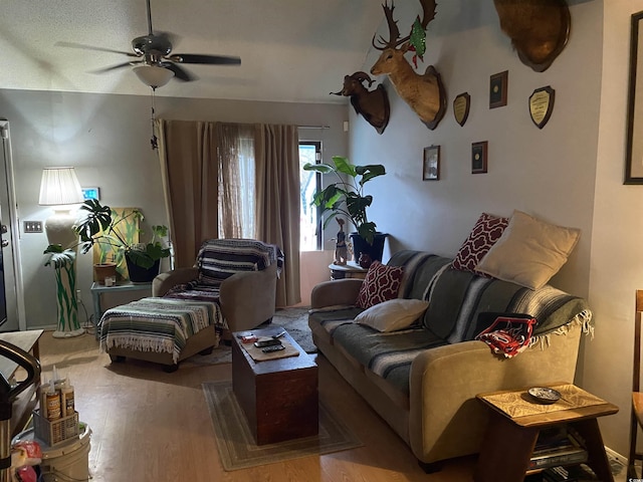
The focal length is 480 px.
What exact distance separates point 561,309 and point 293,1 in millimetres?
3009

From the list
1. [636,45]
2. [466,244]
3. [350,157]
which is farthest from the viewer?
[350,157]

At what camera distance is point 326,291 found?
145 inches

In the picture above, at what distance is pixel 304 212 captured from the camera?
5312 mm

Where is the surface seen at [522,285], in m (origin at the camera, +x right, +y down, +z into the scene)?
(1.04, 0.23, 2.49)

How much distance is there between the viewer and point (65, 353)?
3879mm

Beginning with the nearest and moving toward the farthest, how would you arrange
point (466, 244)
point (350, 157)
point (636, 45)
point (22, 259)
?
point (636, 45)
point (466, 244)
point (22, 259)
point (350, 157)

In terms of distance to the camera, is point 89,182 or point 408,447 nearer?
point 408,447

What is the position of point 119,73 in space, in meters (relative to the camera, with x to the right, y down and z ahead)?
(-1.81, -1.50, 4.30)

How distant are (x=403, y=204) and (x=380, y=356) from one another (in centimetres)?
189

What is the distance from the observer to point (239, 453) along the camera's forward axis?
2.41 meters

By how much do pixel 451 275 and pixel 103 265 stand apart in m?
3.12

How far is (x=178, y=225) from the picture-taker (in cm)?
481

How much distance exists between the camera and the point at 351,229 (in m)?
5.47

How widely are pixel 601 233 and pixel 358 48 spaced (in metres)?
2.97

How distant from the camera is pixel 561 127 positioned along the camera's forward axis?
2.50 meters

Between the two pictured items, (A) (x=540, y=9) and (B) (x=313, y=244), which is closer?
(A) (x=540, y=9)

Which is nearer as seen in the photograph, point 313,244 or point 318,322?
point 318,322

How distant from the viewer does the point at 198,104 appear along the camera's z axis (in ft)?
15.8

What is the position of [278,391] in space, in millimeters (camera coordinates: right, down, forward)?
(-221, 777, 2486)

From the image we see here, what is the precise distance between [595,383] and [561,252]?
2.18ft

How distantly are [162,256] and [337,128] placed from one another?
7.62ft

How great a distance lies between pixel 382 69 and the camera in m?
3.34
